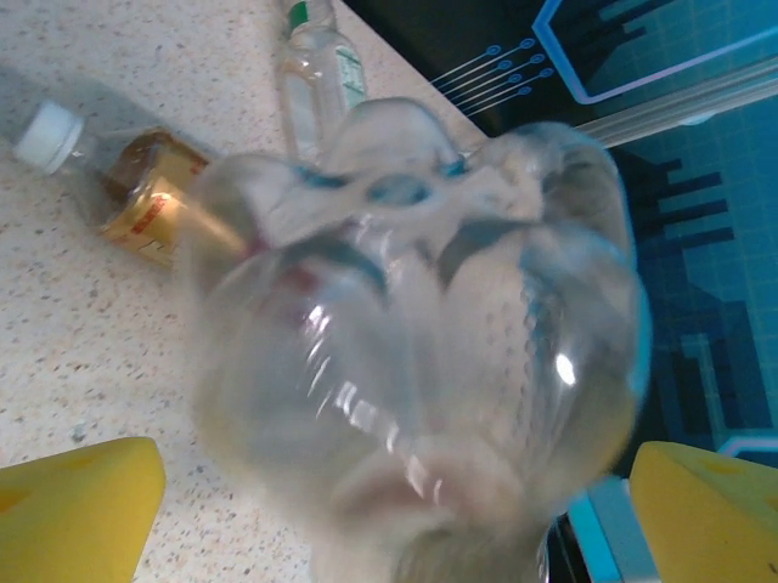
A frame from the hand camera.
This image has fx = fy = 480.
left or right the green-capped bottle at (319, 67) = left
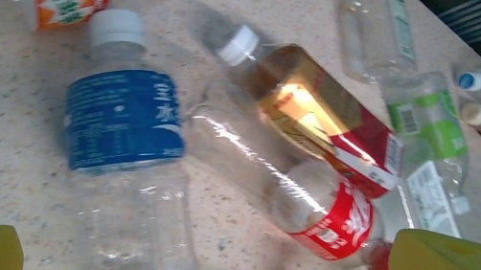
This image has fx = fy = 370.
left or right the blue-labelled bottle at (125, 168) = left
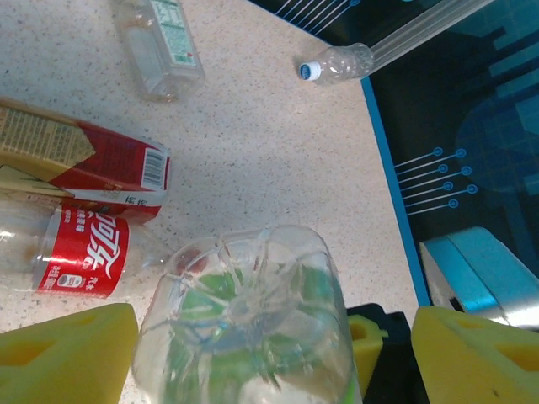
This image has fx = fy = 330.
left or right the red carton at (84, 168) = left
